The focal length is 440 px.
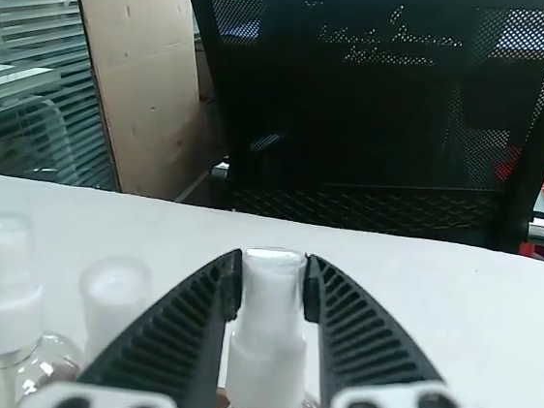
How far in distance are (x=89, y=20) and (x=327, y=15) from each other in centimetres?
67.6

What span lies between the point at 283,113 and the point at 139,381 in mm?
529

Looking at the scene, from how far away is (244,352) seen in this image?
139 mm

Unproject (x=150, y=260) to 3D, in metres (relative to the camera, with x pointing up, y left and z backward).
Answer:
(-0.047, 0.100, -0.366)

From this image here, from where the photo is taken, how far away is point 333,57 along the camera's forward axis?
0.52m

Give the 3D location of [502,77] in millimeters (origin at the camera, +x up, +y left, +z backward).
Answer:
(143, -260, -486)

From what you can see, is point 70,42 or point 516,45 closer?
point 516,45

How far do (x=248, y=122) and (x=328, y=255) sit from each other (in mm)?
305

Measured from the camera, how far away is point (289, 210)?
677 millimetres

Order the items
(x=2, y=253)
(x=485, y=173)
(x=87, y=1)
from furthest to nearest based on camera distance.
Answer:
(x=87, y=1)
(x=485, y=173)
(x=2, y=253)

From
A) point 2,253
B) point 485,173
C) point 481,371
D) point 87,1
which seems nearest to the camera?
point 2,253

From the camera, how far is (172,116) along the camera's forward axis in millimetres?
1303

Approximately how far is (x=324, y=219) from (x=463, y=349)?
401mm

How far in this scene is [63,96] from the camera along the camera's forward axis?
38.59 inches

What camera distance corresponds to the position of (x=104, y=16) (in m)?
0.99

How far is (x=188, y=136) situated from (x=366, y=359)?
53.82 inches

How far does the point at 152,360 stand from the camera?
9.1cm

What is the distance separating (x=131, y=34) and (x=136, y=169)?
33.2 cm

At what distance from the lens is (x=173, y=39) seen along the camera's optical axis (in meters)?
1.26

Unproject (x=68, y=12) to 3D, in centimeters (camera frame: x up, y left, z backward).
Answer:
(41.0, 43.5, -95.4)

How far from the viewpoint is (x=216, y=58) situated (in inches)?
22.39

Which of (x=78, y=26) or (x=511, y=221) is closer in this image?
(x=511, y=221)

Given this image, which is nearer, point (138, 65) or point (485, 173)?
point (485, 173)
